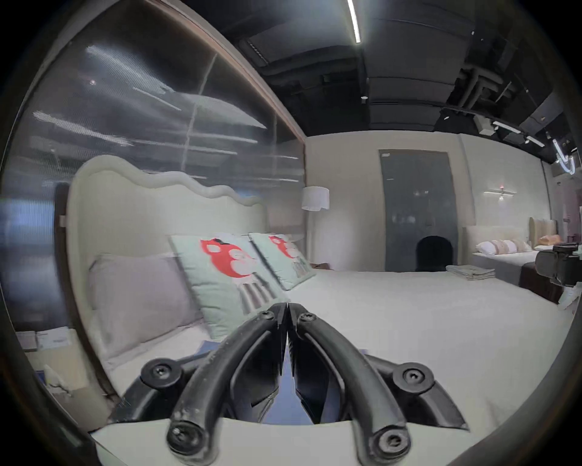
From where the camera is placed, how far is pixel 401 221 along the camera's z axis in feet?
8.226

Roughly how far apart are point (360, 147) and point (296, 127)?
121.0cm

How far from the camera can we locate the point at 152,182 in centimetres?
65.7

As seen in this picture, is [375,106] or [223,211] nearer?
[223,211]

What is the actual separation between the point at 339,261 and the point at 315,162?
6.133 feet

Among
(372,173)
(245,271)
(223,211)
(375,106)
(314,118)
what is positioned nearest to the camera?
(245,271)

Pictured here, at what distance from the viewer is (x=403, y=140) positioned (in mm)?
2427

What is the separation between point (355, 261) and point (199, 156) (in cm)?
268.7

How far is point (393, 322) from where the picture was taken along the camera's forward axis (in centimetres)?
47.9

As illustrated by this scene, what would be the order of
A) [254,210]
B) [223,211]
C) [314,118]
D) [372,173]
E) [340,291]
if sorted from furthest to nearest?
[314,118], [372,173], [254,210], [223,211], [340,291]

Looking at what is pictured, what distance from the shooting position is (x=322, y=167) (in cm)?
303.4

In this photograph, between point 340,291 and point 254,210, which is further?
point 254,210

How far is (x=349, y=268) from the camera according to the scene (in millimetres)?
2826

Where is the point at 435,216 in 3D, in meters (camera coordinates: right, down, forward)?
(2.458, -0.279, 2.266)

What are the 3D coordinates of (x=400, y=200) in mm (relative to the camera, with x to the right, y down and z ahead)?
(1845, -548, 2511)

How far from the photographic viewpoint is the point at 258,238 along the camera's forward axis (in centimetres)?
103.4

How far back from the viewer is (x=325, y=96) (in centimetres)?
285.3

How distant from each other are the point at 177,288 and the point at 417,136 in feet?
12.577

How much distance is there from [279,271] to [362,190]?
241.7 cm

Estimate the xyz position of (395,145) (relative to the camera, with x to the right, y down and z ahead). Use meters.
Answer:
(1.876, -1.570, 2.501)

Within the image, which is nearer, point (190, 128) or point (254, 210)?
point (190, 128)

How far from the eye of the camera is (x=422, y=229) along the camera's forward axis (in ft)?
7.771

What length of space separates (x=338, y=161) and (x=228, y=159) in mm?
2266
